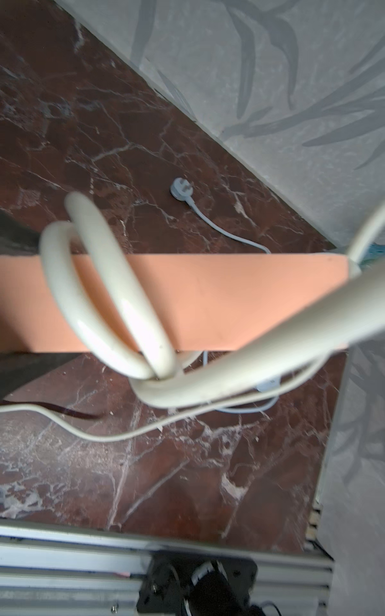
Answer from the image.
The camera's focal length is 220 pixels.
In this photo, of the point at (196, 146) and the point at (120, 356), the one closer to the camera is the point at (120, 356).
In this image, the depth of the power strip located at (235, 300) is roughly 3 inches.
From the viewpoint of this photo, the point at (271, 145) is 19 inches away.
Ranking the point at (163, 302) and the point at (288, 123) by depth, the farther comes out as the point at (288, 123).
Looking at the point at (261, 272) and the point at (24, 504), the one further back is the point at (24, 504).
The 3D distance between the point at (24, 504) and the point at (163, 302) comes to 15 inches.
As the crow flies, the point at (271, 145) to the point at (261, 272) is 22 inches.
